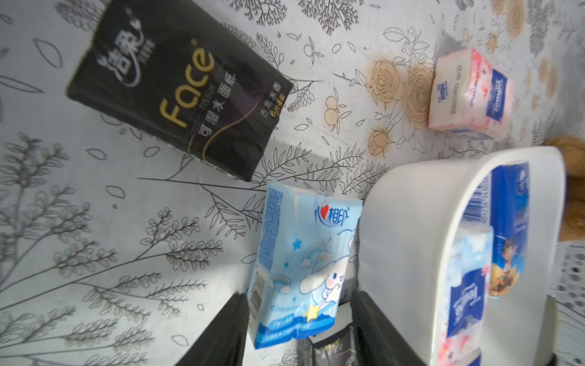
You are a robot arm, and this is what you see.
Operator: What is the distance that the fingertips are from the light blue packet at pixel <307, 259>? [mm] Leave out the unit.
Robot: 18
